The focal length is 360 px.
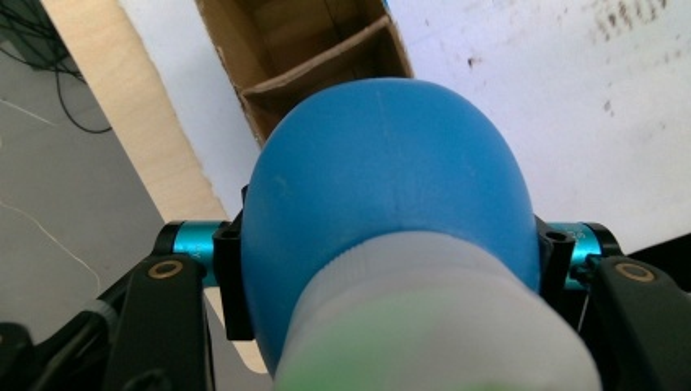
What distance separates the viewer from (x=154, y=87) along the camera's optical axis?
0.390 m

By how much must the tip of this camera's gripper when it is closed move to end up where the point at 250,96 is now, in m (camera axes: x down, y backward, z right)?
(-0.067, -0.101, -0.068)

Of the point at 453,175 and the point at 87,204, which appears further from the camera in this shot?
the point at 87,204

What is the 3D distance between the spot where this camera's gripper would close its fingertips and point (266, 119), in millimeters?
151

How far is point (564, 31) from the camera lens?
1.122 feet

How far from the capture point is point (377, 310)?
0.192ft

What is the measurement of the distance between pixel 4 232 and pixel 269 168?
64.31 inches

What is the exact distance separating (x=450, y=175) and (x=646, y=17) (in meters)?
0.397

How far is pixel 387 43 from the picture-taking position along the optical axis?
220 mm

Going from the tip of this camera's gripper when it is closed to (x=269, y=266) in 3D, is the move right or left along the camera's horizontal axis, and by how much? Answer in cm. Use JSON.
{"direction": "left", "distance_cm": 2.8}

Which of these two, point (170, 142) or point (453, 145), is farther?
point (170, 142)

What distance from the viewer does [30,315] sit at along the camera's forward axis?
1.300 metres

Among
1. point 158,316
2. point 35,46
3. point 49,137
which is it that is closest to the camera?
point 158,316

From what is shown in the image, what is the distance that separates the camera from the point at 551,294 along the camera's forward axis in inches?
3.81

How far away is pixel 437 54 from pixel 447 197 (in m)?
0.313

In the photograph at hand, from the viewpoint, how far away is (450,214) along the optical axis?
82 millimetres

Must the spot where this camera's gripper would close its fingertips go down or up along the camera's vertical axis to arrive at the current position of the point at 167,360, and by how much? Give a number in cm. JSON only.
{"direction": "down", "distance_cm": 2.0}

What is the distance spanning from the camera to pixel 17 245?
1.234 metres

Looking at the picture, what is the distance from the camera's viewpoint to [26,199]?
3.914 ft

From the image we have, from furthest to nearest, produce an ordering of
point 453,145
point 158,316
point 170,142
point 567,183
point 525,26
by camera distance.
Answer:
point 170,142 > point 567,183 > point 525,26 > point 453,145 > point 158,316

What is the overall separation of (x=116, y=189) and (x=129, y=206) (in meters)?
0.067

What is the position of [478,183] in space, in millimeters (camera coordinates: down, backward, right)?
(-3, -88, 33)

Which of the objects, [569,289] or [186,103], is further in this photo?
[186,103]

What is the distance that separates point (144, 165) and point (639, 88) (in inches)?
21.18

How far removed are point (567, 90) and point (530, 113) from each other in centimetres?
4.1

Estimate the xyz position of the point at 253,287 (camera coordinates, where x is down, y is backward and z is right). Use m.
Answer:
(0.023, -0.090, -0.023)

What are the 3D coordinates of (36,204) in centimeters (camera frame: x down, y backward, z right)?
(3.0, -119.5, -105.3)
